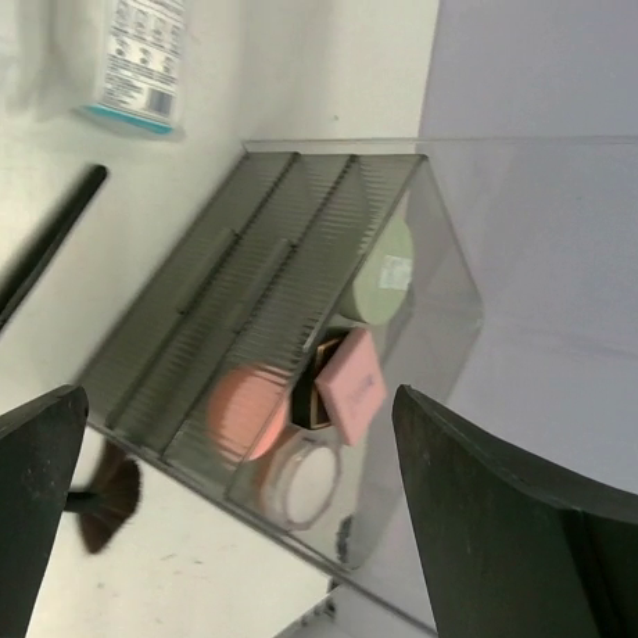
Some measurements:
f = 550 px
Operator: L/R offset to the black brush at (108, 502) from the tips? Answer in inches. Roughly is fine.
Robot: 4 left
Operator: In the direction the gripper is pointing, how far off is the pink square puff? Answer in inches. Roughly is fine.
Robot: 5
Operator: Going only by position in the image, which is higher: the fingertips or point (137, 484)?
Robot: the fingertips
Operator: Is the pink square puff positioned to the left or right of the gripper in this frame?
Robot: right
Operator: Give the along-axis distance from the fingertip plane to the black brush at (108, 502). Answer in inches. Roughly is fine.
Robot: 3
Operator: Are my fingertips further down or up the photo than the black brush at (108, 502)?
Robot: up
